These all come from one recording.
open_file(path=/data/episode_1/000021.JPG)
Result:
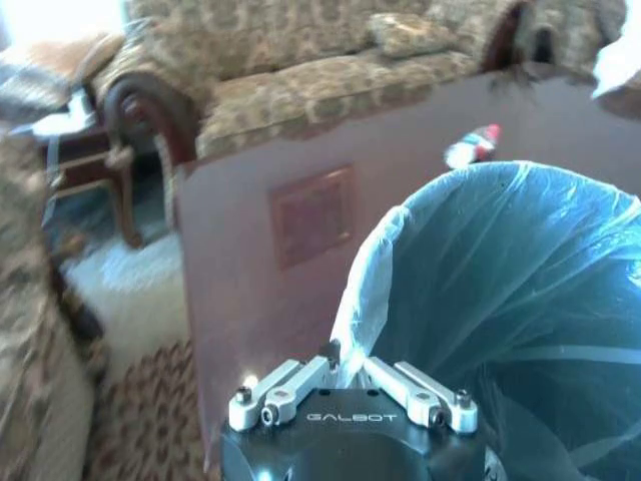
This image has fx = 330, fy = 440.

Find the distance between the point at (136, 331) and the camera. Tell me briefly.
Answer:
Its depth is about 134 cm.
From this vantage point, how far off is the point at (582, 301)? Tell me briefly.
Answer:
Its depth is about 24 cm.
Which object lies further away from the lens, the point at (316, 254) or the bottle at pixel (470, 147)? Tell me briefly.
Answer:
The bottle at pixel (470, 147) is the more distant one.
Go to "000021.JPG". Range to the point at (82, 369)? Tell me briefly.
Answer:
I'd estimate 106 cm.
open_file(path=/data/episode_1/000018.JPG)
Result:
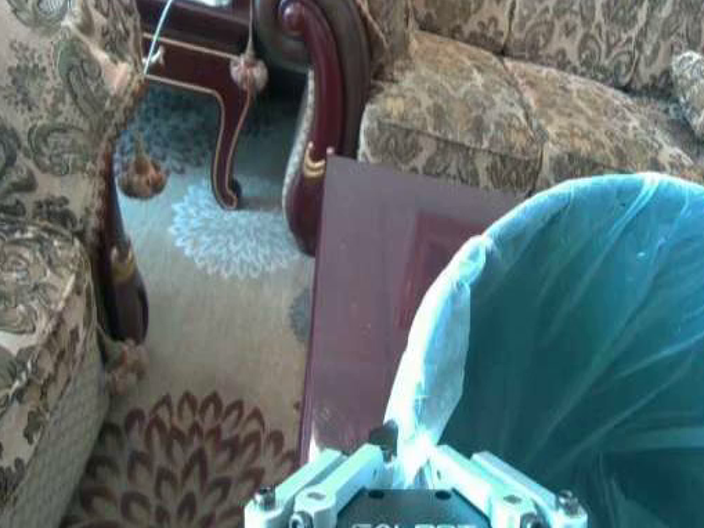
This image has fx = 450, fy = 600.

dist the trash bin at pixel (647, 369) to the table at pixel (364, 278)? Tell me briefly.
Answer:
Somewhere around 49 cm.
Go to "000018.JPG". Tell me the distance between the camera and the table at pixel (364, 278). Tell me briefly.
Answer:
Its depth is about 69 cm.
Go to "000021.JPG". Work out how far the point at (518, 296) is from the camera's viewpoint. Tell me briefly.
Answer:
It's about 25 cm away.
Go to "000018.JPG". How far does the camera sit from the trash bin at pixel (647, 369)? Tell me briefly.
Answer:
That's 23 cm.
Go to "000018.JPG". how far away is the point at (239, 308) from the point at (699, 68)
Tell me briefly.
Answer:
176 cm or so.
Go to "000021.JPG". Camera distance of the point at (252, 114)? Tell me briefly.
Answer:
I'd say 154 cm.
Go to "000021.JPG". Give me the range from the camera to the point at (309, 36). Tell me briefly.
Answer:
It's 206 cm away.
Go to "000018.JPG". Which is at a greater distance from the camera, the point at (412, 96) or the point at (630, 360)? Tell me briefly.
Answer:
The point at (412, 96) is farther.
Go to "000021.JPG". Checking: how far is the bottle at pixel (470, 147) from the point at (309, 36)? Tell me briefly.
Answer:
My estimate is 146 cm.
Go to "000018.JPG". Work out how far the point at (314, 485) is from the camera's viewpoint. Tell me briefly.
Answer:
12 cm or so.
